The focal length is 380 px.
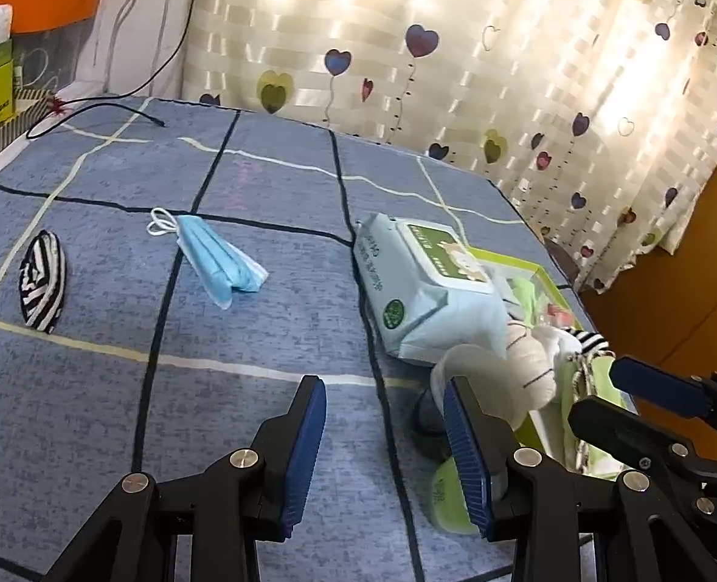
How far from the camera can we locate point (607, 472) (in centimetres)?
23.2

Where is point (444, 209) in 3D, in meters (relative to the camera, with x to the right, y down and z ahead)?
(0.126, -0.121, 0.536)

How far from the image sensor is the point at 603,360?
27.4 cm

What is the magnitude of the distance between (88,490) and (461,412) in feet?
0.661

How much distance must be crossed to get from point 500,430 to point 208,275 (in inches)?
9.07

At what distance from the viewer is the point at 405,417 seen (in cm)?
25.8

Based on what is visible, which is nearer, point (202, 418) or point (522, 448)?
point (522, 448)

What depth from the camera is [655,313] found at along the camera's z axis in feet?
2.782

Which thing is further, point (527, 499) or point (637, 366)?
point (637, 366)

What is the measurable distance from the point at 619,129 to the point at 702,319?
0.568 meters

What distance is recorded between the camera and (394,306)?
0.961 feet

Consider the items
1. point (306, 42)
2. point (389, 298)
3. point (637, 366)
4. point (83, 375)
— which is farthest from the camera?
point (306, 42)

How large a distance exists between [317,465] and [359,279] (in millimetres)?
181

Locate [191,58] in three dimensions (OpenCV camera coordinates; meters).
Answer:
(-0.270, -0.367, 0.466)

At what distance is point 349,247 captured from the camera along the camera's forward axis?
0.374m

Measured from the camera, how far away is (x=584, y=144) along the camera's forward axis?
782 millimetres

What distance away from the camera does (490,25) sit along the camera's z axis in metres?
0.512

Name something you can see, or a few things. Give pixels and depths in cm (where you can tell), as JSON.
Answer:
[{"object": "black-and-white striped sock", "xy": [42, 282]}, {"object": "green-rimmed box", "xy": [524, 265], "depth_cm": 44.0}, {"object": "folded blue face mask", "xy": [220, 261], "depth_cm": 26.3}]
